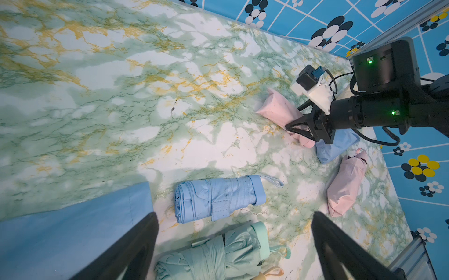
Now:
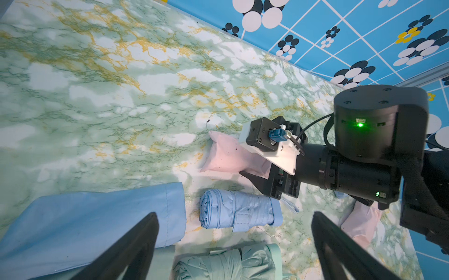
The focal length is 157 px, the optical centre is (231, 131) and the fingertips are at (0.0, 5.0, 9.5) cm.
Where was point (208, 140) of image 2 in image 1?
[176, 129]
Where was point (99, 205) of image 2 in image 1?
[49, 226]
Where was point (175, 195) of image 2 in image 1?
[140, 197]
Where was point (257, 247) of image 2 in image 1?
[241, 229]
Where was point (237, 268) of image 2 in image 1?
[220, 255]
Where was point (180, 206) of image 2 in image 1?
[146, 208]
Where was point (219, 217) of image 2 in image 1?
[194, 209]
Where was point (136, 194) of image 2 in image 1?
[94, 205]
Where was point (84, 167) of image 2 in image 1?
[24, 187]
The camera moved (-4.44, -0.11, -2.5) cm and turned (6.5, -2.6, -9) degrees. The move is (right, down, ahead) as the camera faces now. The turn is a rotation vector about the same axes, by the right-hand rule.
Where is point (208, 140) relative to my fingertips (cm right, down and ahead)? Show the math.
Same point in image 1: (176, 129)
Lens distortion: small
Corrected for the turn = (176, 129) rotated by (-6.5, 2.6, 9) degrees = (183, 139)
Parallax in x = 183 - 208 = -25 px
Pixels from centre = 183 - 231 = -48 px
Depth = (focal length · move right - pixels from centre · move ahead) / parallax = (157 · (-4.44) - (-48) · (-2.5)) / (-25) = (-697.08 - 120) / (-25) = -817.08 / (-25) = 32.7 cm
Right of the camera ≈ -4.8 cm
Down from the camera ≈ 1.6 cm
Offset = (right, down, depth) - fingertips = (-4.8, 1.6, 32.7) - (0.0, 5.0, 9.5) = (-4.8, -3.4, 23.2) cm
Would the fingertips close on that exact spot? no
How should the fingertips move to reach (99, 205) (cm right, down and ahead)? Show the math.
Same point in image 1: (49, 226)
Lens distortion: small
Corrected for the turn = (49, 226) rotated by (-6.5, 2.6, 9) degrees = (40, 215)
Parallax in x = 40 - 99 = -59 px
Pixels from centre = 40 - 231 = -191 px
Depth = (focal length · move right - pixels from centre · move ahead) / parallax = (157 · (-4.44) - (-191) · (-2.5)) / (-59) = (-697.08 - 477.5) / (-59) = -1174.58 / (-59) = 19.9 cm
Right of the camera ≈ -16.7 cm
Down from the camera ≈ 8.8 cm
Offset = (right, down, depth) - fingertips = (-16.7, 8.8, 19.9) - (0.0, 5.0, 9.5) = (-16.7, 3.8, 10.4) cm
Would the fingertips close on that exact spot? no
